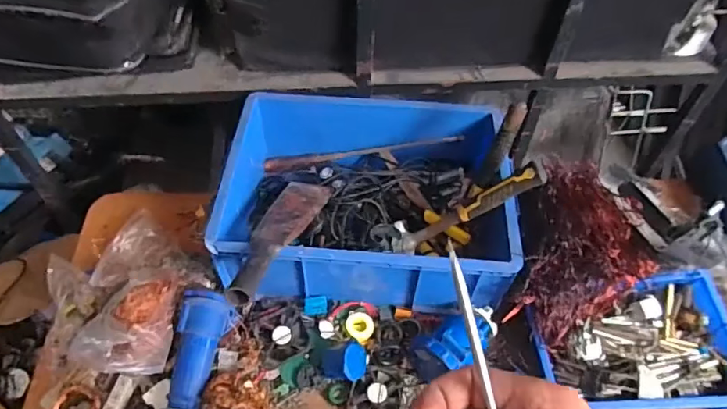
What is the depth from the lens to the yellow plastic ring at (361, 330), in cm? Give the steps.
Opposite edges: (360, 311), (360, 344)
Actual size parallel to the image plane ≈ 5.5 cm
Apparent size = 344 - 311 = 33 px
Focal length ≈ 520 px
Distance from the camera = focal length · actual size / apparent size = 520 · 5.5 / 33 = 86.7 cm
